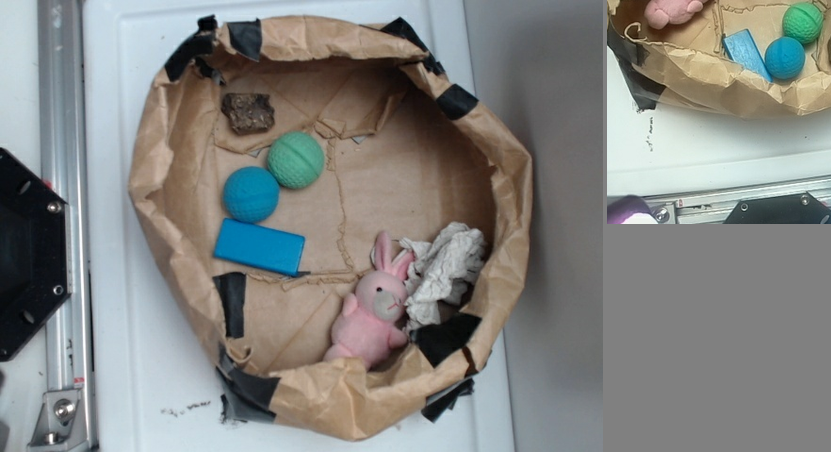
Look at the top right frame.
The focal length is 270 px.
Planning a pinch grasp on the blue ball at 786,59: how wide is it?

41 mm

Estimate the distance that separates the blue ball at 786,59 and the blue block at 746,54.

42 mm

